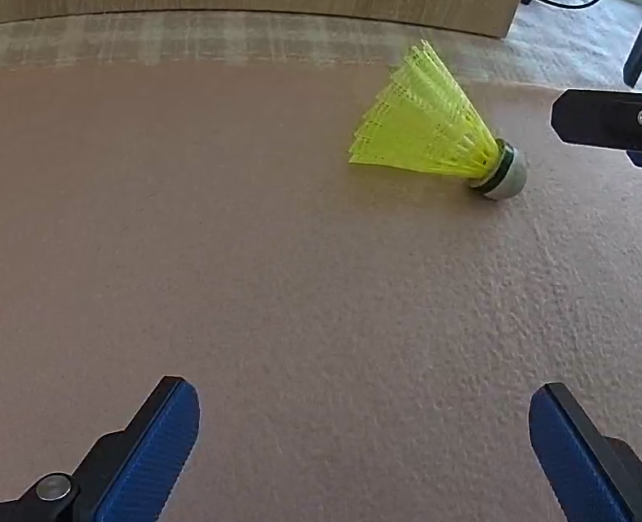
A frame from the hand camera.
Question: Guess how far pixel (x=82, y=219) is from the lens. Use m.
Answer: It's roughly 0.193 metres from the lens.

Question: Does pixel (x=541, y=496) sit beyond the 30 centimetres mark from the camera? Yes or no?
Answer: no

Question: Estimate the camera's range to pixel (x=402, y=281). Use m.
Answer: That's 0.203 metres.

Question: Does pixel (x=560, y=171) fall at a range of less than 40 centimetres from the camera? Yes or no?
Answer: yes

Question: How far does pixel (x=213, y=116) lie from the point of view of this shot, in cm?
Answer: The camera is 22.8 centimetres from pixel (x=213, y=116).

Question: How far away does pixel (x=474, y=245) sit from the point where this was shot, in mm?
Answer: 217 millimetres from the camera.

